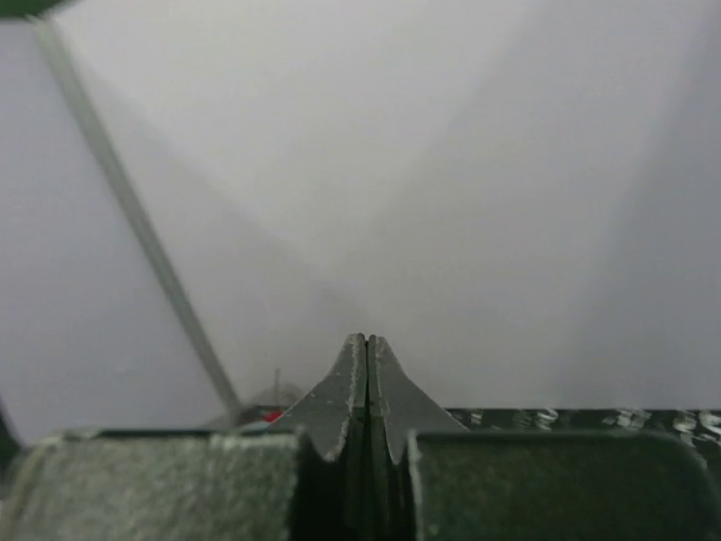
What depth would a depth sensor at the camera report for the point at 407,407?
9.0 centimetres
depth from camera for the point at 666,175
65.4 centimetres
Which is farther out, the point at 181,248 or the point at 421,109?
the point at 181,248
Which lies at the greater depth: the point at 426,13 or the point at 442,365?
the point at 442,365
